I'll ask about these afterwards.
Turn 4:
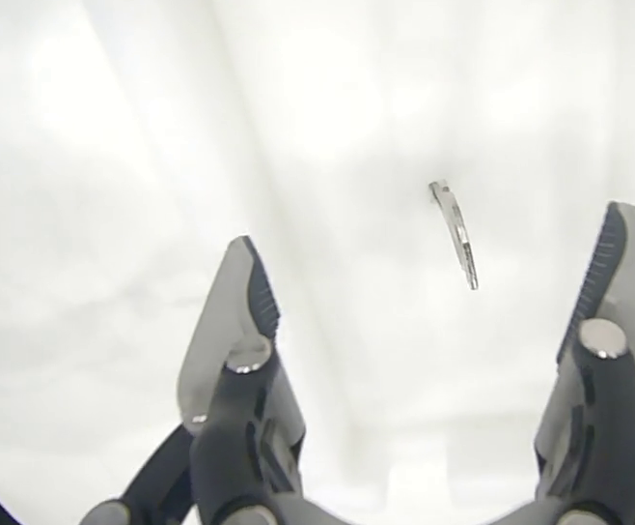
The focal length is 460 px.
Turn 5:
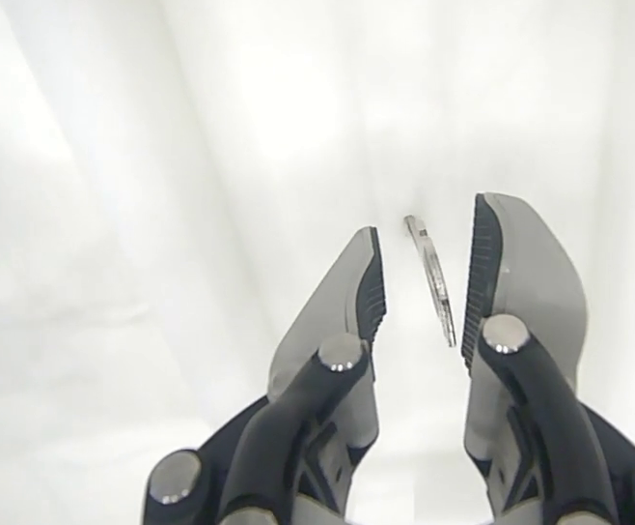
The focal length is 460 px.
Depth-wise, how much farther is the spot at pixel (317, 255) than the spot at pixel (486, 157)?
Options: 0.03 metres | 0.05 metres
0.03 metres
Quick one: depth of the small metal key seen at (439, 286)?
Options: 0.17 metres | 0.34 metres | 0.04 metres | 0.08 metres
0.17 metres
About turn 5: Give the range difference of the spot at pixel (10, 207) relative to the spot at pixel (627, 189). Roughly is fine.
0.04 metres
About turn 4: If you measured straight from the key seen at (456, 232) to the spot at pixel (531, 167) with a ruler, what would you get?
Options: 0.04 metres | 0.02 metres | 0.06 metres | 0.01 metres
0.04 metres
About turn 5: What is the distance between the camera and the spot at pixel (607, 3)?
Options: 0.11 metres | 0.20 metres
0.11 metres
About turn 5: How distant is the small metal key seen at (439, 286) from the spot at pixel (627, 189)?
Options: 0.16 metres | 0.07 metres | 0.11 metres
0.07 metres
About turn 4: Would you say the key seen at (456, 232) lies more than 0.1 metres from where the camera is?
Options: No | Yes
Yes
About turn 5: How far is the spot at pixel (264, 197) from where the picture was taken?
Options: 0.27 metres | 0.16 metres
0.16 metres
